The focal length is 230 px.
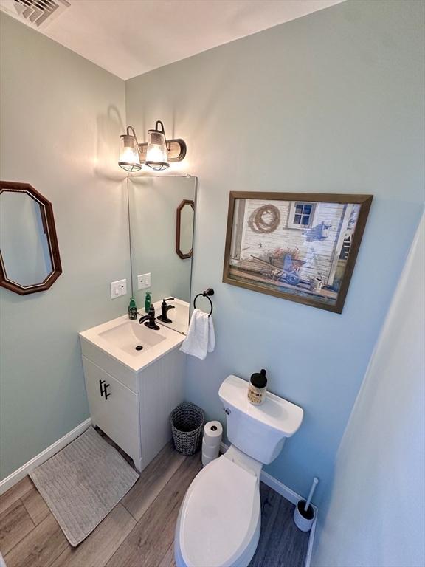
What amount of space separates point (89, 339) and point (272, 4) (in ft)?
6.27

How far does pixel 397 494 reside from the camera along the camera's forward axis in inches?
20.6

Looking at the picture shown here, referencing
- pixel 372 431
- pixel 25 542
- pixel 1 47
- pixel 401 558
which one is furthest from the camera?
pixel 25 542

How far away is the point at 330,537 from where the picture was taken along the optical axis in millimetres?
940

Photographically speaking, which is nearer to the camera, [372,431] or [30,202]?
[372,431]

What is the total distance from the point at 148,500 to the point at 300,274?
1670 millimetres

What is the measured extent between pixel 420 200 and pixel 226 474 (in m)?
1.54

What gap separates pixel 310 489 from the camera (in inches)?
53.3

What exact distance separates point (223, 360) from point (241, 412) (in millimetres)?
348

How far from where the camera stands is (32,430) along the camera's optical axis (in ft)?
4.83

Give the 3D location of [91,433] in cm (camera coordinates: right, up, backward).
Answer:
(-95, -118, -178)

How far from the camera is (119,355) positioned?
1386 millimetres

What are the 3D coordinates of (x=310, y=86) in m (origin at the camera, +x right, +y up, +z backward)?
(0.41, 0.83, -0.95)

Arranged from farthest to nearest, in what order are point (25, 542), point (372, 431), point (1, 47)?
point (25, 542)
point (1, 47)
point (372, 431)

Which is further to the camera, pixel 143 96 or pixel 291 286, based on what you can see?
pixel 143 96

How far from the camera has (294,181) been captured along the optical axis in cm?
105

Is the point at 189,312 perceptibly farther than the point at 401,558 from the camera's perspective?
Yes

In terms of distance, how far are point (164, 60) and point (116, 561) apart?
2672mm

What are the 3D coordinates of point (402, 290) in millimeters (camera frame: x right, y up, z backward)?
(726, -27, -861)

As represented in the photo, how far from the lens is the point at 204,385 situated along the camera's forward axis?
5.50 ft

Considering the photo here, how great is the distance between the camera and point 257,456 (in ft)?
4.12

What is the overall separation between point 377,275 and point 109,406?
5.82 ft

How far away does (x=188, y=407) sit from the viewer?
5.83 ft
